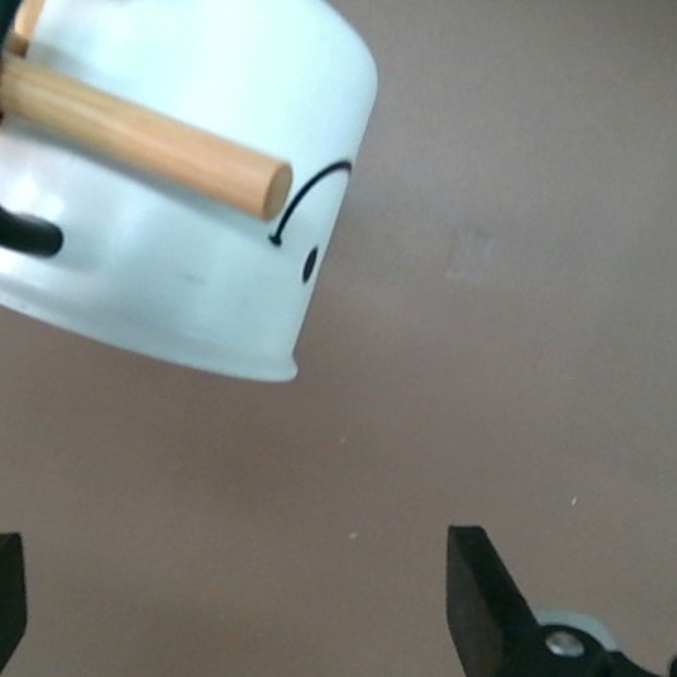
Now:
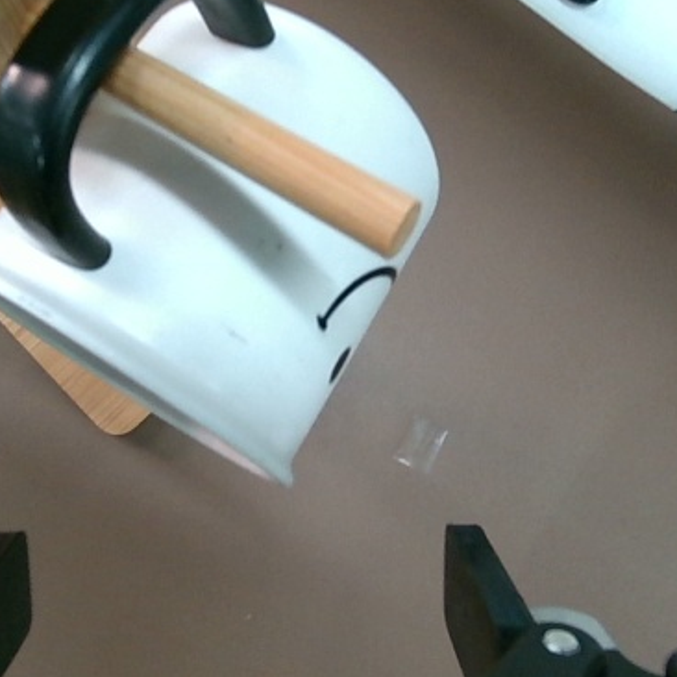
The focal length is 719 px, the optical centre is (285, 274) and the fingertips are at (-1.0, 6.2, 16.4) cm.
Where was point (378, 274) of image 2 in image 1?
[324, 175]
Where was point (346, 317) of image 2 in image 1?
[302, 224]
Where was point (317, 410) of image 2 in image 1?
[300, 307]
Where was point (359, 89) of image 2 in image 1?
[260, 0]
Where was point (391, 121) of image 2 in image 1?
[298, 27]
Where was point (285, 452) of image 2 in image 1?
[277, 354]
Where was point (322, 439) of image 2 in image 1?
[373, 275]
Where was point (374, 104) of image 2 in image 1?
[279, 12]
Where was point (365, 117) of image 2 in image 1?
[269, 33]
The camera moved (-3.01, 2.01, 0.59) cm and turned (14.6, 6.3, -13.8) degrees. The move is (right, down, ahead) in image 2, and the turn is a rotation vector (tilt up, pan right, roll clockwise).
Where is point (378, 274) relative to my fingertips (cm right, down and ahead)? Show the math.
Same point in image 1: (324, 175)
Lens distortion: small
Corrected for the turn = (324, 175) rotated by (-14.6, -6.3, 13.8) degrees = (246, 360)
Parallax in x = 246 − 378 = -132 px
Pixels from centre = 246 − 285 = -39 px
Depth = (focal length × move right − pixels from centre × move ahead) / parallax = (719 × (-3.01) − (-39) × 0.59) / (-132) = (-2164.19 − (-23.01)) / (-132) = -2141.18 / (-132) = 16.2 cm
Right of the camera = (x − centre x) × depth / focal length = (378 − 285) × 16.2 / 719 = 2.1 cm
Down from the camera = (y − centre y) × depth / focal length = (274 − 274) × 16.2 / 719 = 0.0 cm
From the fingertips = (right, down, depth) − fingertips = (2.1, 0.0, 16.2) − (-1.0, 6.2, 16.4) = (3.1, -6.2, -0.2) cm
If I closed now, would that point be between the fingertips? no
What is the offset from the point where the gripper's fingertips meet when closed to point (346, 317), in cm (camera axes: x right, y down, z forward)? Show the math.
Same point in image 1: (302, 224)
Lens distortion: small
Corrected for the turn = (302, 224) rotated by (-14.6, -6.3, 13.8) degrees = (212, 403)
Parallax in x = 212 − 346 = -134 px
Pixels from centre = 212 − 285 = -73 px
Depth = (focal length × move right − pixels from centre × move ahead) / parallax = (719 × (-3.01) − (-73) × 0.59) / (-134) = (-2164.19 − (-43.07)) / (-134) = -2121.12 / (-134) = 15.8 cm
Right of the camera = (x − centre x) × depth / focal length = (346 − 285) × 15.8 / 719 = 1.3 cm
Down from the camera = (y − centre y) × depth / focal length = (317 − 274) × 15.8 / 719 = 0.9 cm
From the fingertips = (right, down, depth) − fingertips = (1.3, 0.9, 15.8) − (-1.0, 6.2, 16.4) = (2.3, -5.3, -0.6) cm
If I closed now, would that point be between the fingertips? no
